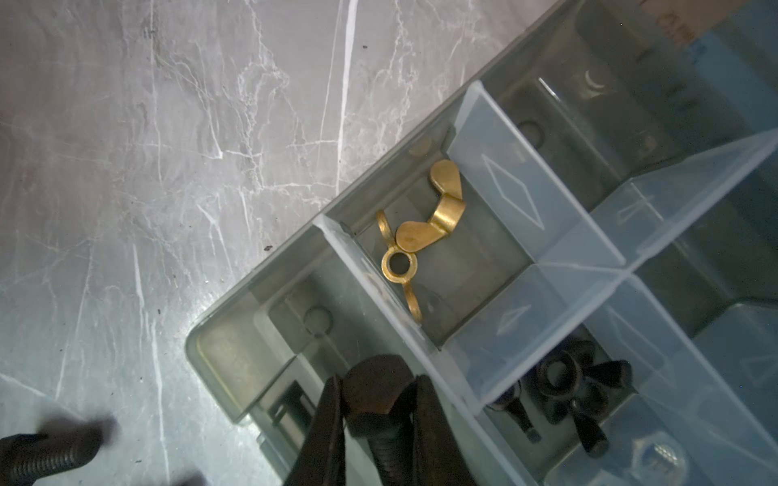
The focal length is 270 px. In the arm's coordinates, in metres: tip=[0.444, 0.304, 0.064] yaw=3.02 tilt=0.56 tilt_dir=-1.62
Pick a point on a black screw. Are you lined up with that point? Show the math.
Black screw: pixel (377, 406)
Going straight down, the gripper lands at: (377, 391)
Error right in the image ~ 0.000 m
Error up in the image ~ 0.002 m
Image right, in the arm's axes = (cos(yaw), sin(yaw)) = (cos(3.02), sin(3.02)) = (-0.993, 0.121)
Image up, in the arm's axes = (-sin(yaw), cos(yaw)) = (-0.121, -0.993)
Move = error right * image right + error up * image up = 0.000 * (-0.993, 0.121) + 0.002 * (-0.121, -0.993) = (0.000, -0.002) m
New position = tip + move = (0.444, 0.304) + (0.000, -0.002) = (0.444, 0.302) m
Distance to move = sqrt(0.000**2 + (-0.002)**2) = 0.002 m
Lined up (within 0.02 m)? 0.002 < 0.02, so yes
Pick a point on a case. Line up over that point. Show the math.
Case: pixel (219, 379)
Going straight down, the gripper lands at: (377, 391)
Error right in the image ~ -0.056 m
Error up in the image ~ 0.003 m
Image right, in the arm's axes = (cos(yaw), sin(yaw)) = (cos(3.02), sin(3.02)) = (-0.993, 0.121)
Image up, in the arm's axes = (-sin(yaw), cos(yaw)) = (-0.121, -0.993)
Move = error right * image right + error up * image up = -0.056 * (-0.993, 0.121) + 0.003 * (-0.121, -0.993) = (0.055, -0.010) m
New position = tip + move = (0.444, 0.304) + (0.055, -0.010) = (0.499, 0.294) m
Distance to move = sqrt(0.055**2 + (-0.010)**2) = 0.056 m
Lined up already (within 0.02 m)? 0.056 >= 0.02, so no
